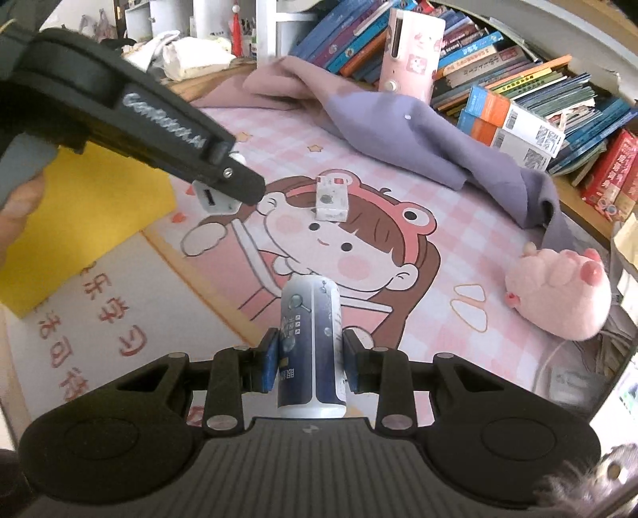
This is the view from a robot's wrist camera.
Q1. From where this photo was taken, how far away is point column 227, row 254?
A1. ~9.5 inches

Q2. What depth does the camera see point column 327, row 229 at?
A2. ~10.5 inches

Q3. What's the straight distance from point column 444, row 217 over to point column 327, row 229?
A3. ~5.1 inches

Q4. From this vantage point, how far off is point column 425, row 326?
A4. ~8.2 inches

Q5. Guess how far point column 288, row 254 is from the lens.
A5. ~9.7 inches

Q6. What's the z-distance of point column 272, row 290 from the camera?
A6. ~8.8 inches

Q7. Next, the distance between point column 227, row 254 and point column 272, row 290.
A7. ~2.1 inches

